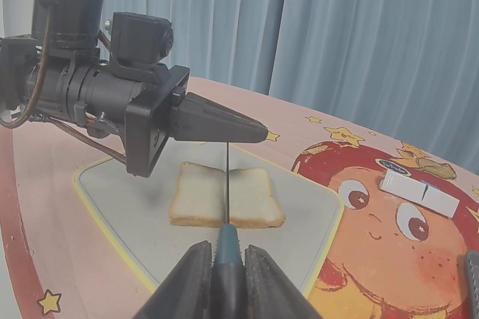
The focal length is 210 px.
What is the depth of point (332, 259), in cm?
15.1
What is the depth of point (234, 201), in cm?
17.6
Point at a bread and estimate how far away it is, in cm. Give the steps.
Pixel: (199, 203)
Edge pixels: (175, 193), (277, 200)
Apparent span = sqrt((277 - 175)**2 + (200 - 193)**2) = 102 px
Actual span ~ 9.2 cm
Depth = focal length * actual span / apparent span = 210 * 9.2 / 102 = 18.9 cm
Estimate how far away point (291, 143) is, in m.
0.332
